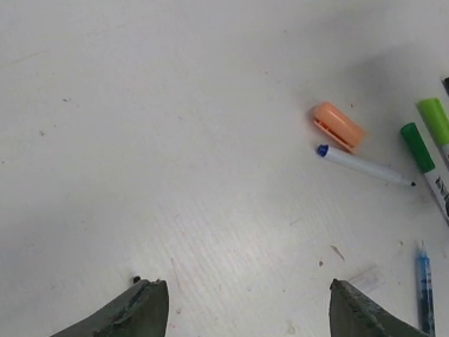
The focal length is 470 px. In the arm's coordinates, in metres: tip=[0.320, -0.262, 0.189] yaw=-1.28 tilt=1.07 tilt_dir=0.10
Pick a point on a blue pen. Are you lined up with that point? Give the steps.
Blue pen: pixel (423, 259)
Going straight down, the gripper lands at: (168, 299)
Gap right in the image ≈ 0.200 m
Gap up in the image ≈ 0.033 m
Image right, in the arm's axes = (cos(yaw), sin(yaw)) = (cos(-1.28), sin(-1.28)) = (0.287, -0.958)
Image up, in the arm's axes = (-sin(yaw), cos(yaw)) = (0.958, 0.287)
Move = gap right * image right + gap up * image up = 0.200 * (0.287, -0.958) + 0.033 * (0.958, 0.287) = (0.089, -0.182) m
New position = tip + move = (0.320, -0.262) + (0.089, -0.182) = (0.409, -0.444) m
Length of the move = sqrt(0.089^2 + (-0.182)^2) = 0.203 m
Lined up (within 0.02 m)? 0.203 >= 0.02, so no
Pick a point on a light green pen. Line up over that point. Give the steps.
Light green pen: pixel (430, 108)
Going straight down, the gripper lands at: (168, 299)
Gap right in the image ≈ 0.206 m
Gap up in the image ≈ 0.156 m
Image right, in the arm's axes = (cos(yaw), sin(yaw)) = (cos(-1.28), sin(-1.28)) = (0.287, -0.958)
Image up, in the arm's axes = (-sin(yaw), cos(yaw)) = (0.958, 0.287)
Move = gap right * image right + gap up * image up = 0.206 * (0.287, -0.958) + 0.156 * (0.958, 0.287) = (0.209, -0.153) m
New position = tip + move = (0.320, -0.262) + (0.209, -0.153) = (0.529, -0.415) m
Length of the move = sqrt(0.209^2 + (-0.153)^2) = 0.259 m
Lined up to begin with (within 0.02 m)? 0.259 >= 0.02, so no
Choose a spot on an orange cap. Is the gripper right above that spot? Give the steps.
Orange cap: pixel (344, 131)
Going straight down, the gripper lands at: (168, 299)
Gap right in the image ≈ 0.121 m
Gap up in the image ≈ 0.122 m
Image right, in the arm's axes = (cos(yaw), sin(yaw)) = (cos(-1.28), sin(-1.28)) = (0.287, -0.958)
Image up, in the arm's axes = (-sin(yaw), cos(yaw)) = (0.958, 0.287)
Move = gap right * image right + gap up * image up = 0.121 * (0.287, -0.958) + 0.122 * (0.958, 0.287) = (0.152, -0.081) m
New position = tip + move = (0.320, -0.262) + (0.152, -0.081) = (0.472, -0.343) m
Length of the move = sqrt(0.152^2 + (-0.081)^2) = 0.172 m
Lined up (within 0.02 m)? 0.172 >= 0.02, so no
